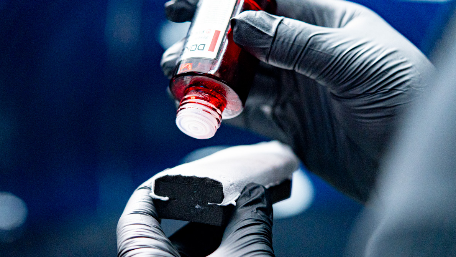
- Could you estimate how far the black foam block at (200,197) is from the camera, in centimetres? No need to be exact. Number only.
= 31
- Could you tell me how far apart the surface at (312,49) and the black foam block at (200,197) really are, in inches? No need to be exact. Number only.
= 4
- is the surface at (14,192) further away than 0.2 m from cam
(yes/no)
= yes
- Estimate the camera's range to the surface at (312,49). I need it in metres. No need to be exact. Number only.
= 0.33
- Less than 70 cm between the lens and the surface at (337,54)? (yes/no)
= yes
